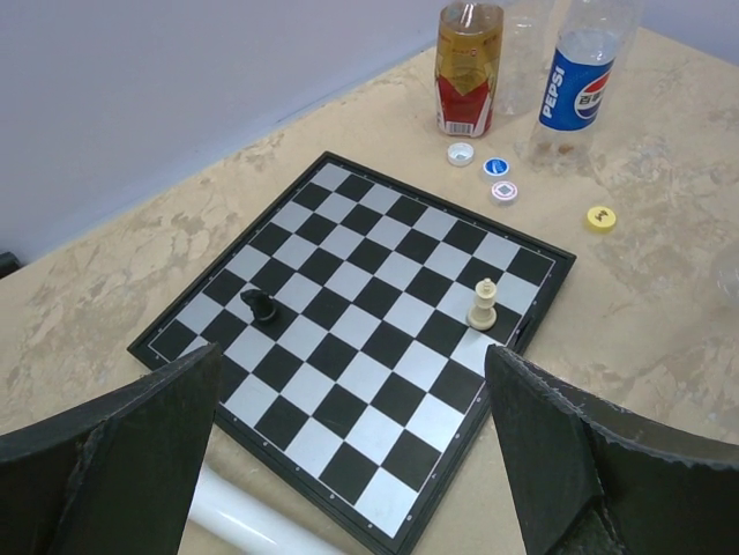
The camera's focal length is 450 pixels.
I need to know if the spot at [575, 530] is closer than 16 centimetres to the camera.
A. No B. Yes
B
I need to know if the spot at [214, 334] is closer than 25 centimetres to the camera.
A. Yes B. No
B
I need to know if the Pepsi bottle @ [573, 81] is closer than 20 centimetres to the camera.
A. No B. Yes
A
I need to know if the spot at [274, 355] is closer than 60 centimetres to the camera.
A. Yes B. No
A
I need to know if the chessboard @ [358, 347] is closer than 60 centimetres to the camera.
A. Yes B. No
A
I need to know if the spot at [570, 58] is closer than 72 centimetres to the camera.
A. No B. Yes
B
